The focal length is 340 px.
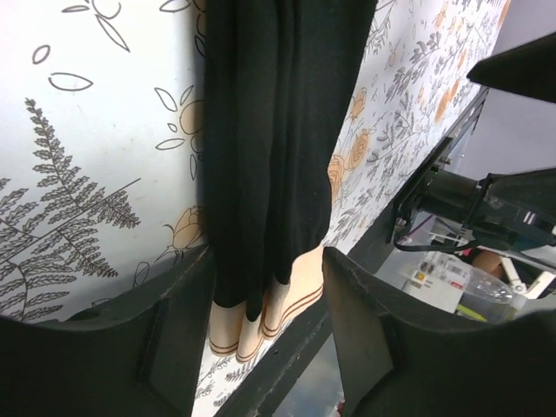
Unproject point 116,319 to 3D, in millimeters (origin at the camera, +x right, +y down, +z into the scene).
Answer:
(-32, 22, 70)

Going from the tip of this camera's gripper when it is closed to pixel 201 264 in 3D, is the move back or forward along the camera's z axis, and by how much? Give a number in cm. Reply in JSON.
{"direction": "back", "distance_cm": 3.2}

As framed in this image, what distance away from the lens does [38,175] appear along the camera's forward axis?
84mm

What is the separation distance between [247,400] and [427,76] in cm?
31.9

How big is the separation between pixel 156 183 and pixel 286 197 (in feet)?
0.171

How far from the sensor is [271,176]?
133 mm

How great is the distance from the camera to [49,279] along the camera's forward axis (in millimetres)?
97

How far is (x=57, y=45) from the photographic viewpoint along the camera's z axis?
0.253ft

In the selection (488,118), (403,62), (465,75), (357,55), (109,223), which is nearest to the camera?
(109,223)

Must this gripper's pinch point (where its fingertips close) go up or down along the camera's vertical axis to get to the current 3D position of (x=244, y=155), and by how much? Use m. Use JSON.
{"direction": "up", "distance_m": 0.037}

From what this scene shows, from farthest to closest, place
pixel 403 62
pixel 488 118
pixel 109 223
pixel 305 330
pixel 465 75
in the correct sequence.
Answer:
1. pixel 488 118
2. pixel 465 75
3. pixel 305 330
4. pixel 403 62
5. pixel 109 223

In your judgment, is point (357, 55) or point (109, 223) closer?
point (109, 223)

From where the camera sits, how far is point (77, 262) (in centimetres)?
10.3

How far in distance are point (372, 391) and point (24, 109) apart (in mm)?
99

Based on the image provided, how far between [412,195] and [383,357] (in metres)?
0.396

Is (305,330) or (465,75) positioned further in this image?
(465,75)

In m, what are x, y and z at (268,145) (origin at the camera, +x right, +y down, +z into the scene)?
(-0.001, -0.023, 0.120)

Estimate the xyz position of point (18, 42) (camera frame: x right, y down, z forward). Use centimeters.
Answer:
(-5.4, -3.6, 7.1)

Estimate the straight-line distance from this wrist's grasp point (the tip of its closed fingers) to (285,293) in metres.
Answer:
0.021

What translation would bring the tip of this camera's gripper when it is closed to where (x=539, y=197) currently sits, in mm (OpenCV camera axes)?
(128, -25, 10)

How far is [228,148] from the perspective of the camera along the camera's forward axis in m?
0.121

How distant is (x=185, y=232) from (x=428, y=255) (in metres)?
0.833

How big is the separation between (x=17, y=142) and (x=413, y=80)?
28.5 cm

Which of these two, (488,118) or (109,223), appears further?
(488,118)

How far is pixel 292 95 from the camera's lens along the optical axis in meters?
0.129

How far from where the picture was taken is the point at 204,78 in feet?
0.365

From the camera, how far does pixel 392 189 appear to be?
1.186 ft
